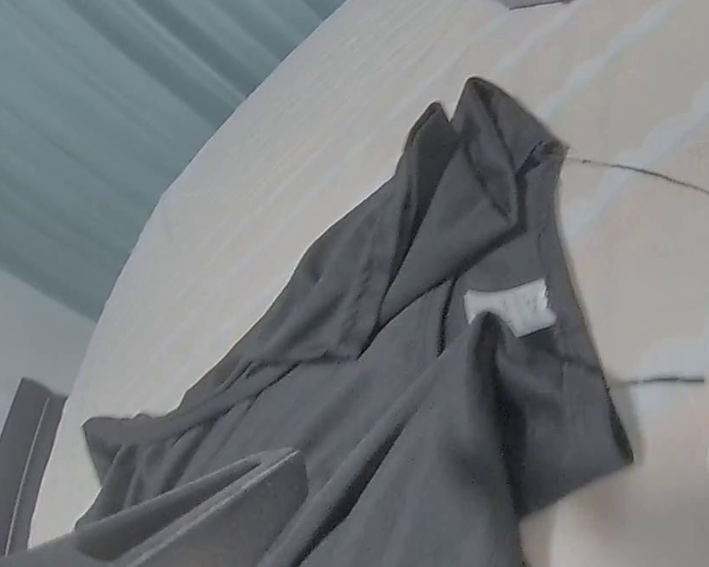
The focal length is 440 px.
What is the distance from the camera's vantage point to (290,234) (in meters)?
0.38

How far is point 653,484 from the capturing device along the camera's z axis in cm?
9.8

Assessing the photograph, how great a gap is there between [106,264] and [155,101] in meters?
0.94

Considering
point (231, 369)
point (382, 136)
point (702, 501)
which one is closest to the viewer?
point (702, 501)

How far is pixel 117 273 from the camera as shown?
2.22 metres

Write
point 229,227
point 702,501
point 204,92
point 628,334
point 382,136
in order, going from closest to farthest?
point 702,501 < point 628,334 < point 382,136 < point 229,227 < point 204,92

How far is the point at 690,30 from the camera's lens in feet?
0.49

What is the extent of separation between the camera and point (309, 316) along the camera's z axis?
23.3 cm

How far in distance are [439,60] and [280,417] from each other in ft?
0.97

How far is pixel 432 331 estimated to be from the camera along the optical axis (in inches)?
7.40

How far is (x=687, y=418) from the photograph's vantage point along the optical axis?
9.8 centimetres

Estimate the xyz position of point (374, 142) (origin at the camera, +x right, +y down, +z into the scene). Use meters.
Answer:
(0.013, -0.112, 0.349)

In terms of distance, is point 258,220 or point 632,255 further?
point 258,220

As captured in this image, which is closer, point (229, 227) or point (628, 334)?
point (628, 334)

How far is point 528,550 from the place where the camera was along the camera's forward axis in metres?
0.12

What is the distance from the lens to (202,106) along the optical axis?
5.248 feet

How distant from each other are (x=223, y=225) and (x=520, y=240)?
1.556 ft

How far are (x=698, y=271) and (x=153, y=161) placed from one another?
1.96 meters

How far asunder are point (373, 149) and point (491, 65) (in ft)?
0.37

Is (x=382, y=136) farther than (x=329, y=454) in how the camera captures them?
Yes

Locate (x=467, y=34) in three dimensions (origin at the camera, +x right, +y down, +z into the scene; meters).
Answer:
(0.086, -0.209, 0.330)

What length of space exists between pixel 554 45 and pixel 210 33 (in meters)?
1.51

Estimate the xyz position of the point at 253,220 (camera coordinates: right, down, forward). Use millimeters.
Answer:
(-110, -66, 489)
